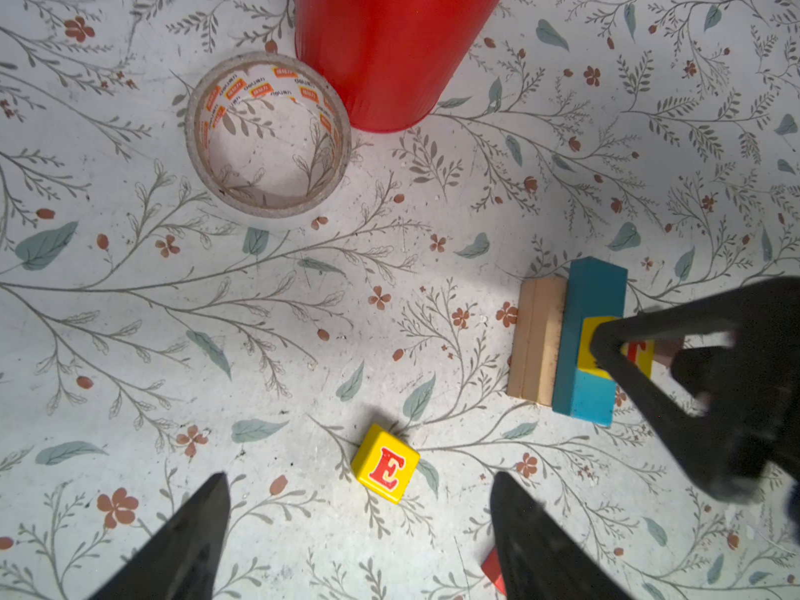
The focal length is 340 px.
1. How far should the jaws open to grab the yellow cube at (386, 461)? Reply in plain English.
Around 3.3 cm across.
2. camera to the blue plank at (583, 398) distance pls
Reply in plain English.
About 19.3 cm from the camera.
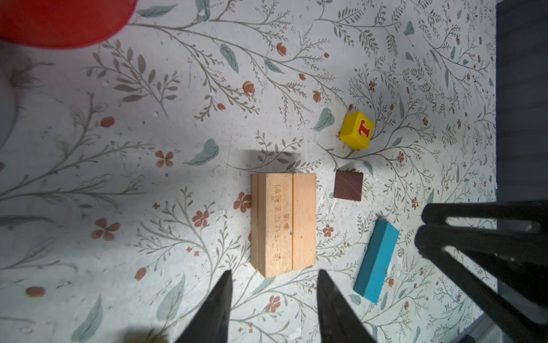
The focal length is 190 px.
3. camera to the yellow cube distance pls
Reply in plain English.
About 20.8 cm from the camera.
